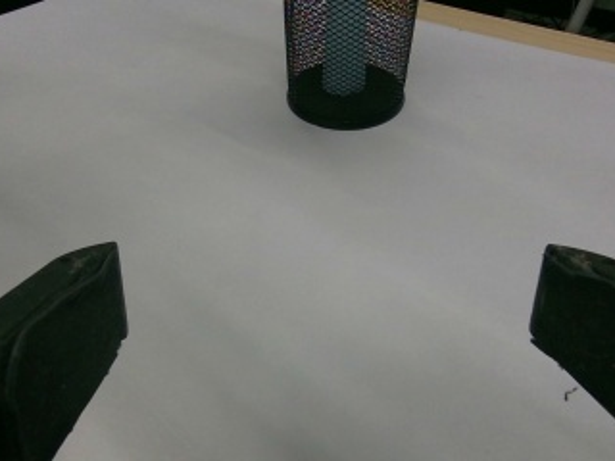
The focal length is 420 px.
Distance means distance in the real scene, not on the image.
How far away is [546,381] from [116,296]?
0.16 m

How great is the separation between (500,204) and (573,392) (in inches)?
3.94

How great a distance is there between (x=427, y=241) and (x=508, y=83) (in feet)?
0.56

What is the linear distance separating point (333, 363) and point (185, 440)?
6.3cm

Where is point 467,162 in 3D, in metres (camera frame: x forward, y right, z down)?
(0.251, 0.095, -0.040)

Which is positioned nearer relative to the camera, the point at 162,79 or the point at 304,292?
the point at 304,292

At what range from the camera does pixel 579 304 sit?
0.07 m

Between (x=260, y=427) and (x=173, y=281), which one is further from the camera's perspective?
(x=173, y=281)

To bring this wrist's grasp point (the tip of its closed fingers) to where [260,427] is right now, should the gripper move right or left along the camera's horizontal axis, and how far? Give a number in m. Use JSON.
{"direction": "left", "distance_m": 0.021}

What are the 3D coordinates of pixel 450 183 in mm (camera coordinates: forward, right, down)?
(239, 80, -26)

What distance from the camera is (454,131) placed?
0.890 ft

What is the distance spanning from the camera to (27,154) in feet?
0.87

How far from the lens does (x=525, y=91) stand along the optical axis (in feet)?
0.99

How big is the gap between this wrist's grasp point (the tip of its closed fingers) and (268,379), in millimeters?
77

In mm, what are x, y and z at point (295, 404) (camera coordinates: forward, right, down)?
(159, -5, 66)

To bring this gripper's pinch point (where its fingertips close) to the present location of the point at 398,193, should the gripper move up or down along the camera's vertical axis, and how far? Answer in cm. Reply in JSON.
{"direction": "up", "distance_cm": 2.7}

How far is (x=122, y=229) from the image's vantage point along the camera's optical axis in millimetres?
220

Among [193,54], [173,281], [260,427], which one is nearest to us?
[260,427]

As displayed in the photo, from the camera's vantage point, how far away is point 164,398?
16.1cm

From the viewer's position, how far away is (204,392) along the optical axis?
162 millimetres

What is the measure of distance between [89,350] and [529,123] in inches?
11.35

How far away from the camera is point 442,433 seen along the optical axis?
152 millimetres

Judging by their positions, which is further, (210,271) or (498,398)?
(210,271)

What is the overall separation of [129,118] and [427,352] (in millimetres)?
248

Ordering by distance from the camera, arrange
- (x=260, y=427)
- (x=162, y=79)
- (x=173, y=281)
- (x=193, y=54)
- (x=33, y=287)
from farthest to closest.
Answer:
(x=193, y=54), (x=162, y=79), (x=173, y=281), (x=260, y=427), (x=33, y=287)

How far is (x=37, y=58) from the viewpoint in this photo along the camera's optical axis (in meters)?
0.36

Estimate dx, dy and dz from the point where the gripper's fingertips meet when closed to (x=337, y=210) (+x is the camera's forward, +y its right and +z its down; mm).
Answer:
(114, 12, -17)
